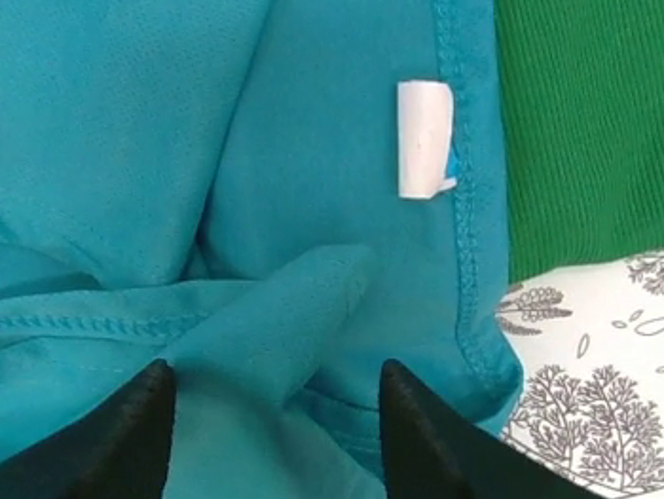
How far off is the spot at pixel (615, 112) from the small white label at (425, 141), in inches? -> About 2.1 in, straight-line.
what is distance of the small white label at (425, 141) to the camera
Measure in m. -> Roughly 0.170 m.
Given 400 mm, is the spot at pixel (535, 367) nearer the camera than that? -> yes
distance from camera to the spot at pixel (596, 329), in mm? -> 219 mm.
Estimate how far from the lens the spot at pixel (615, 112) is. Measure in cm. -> About 18.8 cm.
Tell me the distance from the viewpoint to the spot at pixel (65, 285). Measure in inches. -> 7.7 in.
